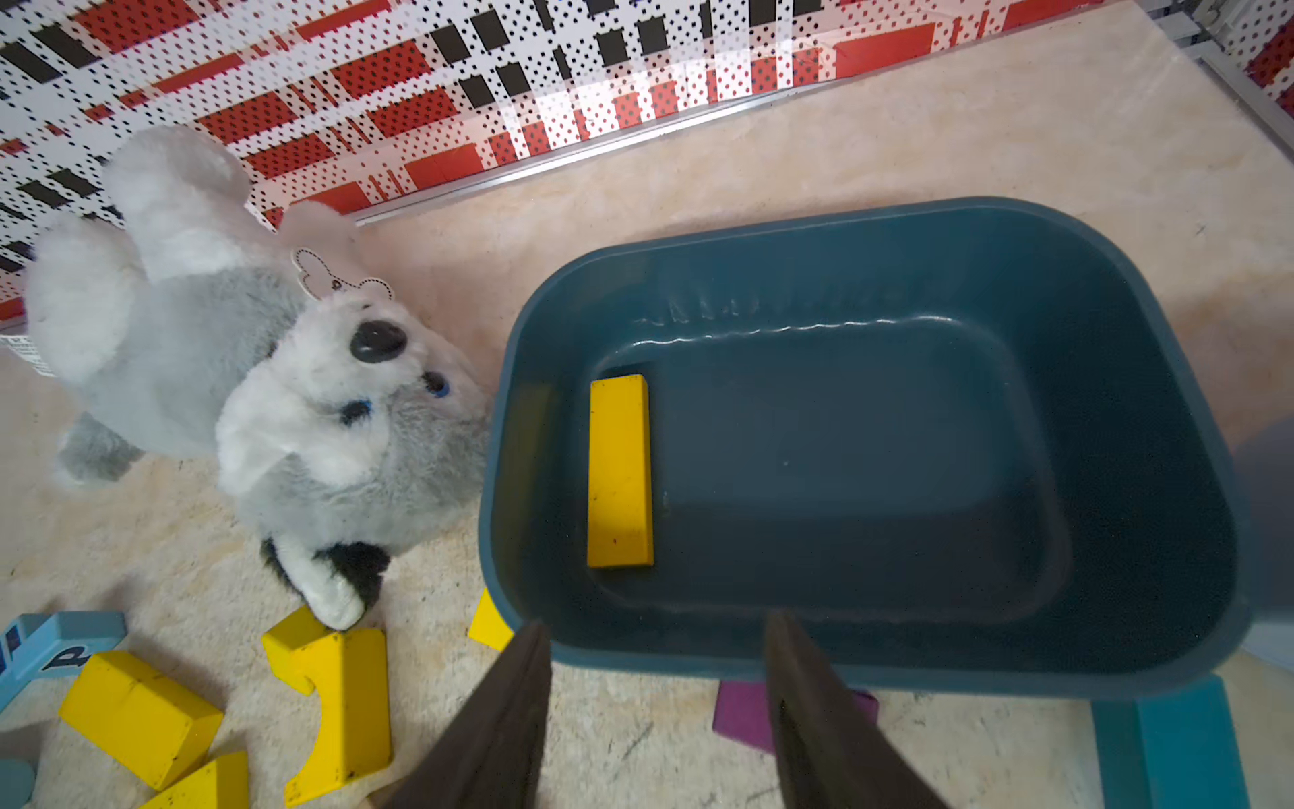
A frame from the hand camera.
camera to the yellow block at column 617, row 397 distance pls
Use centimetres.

23.9

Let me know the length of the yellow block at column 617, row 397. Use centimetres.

8.9

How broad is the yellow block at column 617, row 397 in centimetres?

3.1

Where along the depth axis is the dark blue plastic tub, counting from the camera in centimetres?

20.5

